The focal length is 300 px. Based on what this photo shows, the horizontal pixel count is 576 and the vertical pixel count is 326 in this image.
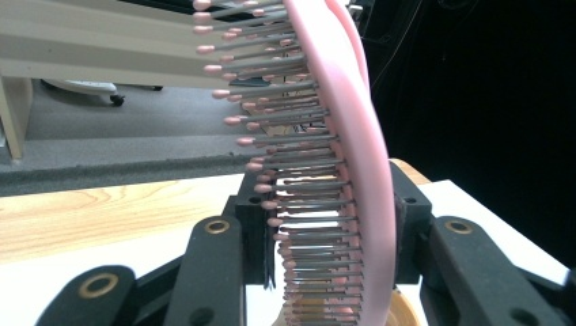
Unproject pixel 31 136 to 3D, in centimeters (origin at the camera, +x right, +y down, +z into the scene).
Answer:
(-107.9, -11.3, 123.1)

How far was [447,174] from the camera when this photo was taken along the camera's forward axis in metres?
1.286

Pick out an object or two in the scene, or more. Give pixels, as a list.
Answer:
- brush (353, 169)

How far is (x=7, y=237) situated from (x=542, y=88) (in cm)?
128.8

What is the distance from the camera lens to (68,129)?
132.8cm

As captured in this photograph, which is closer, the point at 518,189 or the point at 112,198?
the point at 112,198

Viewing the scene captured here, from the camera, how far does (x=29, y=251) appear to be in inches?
8.85

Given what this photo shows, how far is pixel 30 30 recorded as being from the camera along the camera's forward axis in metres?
0.934

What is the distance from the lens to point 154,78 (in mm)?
1202

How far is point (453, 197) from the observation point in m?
0.464

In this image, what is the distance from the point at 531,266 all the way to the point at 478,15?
111.1 centimetres

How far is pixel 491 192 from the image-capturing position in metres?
1.110

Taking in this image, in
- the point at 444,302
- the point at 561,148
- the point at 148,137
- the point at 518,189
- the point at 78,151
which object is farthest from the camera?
the point at 148,137

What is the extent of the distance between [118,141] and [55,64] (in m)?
0.420

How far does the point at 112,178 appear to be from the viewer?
1.171 meters

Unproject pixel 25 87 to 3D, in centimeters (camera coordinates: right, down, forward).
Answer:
(-115.3, -33.2, 128.3)

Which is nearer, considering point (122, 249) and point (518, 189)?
point (122, 249)

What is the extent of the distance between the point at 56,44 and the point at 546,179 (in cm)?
167.3
